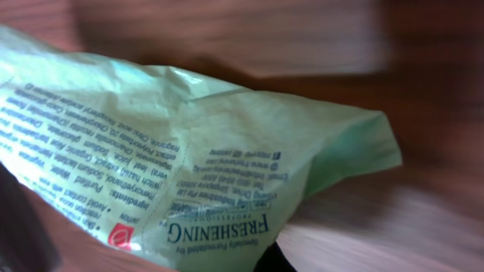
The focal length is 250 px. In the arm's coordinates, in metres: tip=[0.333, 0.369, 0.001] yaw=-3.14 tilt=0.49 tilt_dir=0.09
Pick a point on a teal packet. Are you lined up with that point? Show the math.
Teal packet: at (177, 159)
Spot straight below the gripper: (249, 209)
Gap right in the picture ≈ -0.015 m
Gap up in the picture ≈ 0.033 m
Picture right, in the arm's axes = (cos(yaw), sin(yaw)) = (cos(-3.14), sin(-3.14)) = (-1.000, -0.002)
Picture up, in the arm's axes = (-sin(yaw), cos(yaw)) = (0.002, -1.000)
Move = gap right × picture right + gap up × picture up = -0.015 × (-1.000, -0.002) + 0.033 × (0.002, -1.000) = (0.015, -0.033) m
Goal = tip + move = (0.333, 0.369) + (0.015, -0.033) = (0.348, 0.336) m
Distance to move = √(0.015² + (-0.033)²) = 0.036 m
Lined up (within 0.02 m)? 0.036 ≥ 0.02, so no
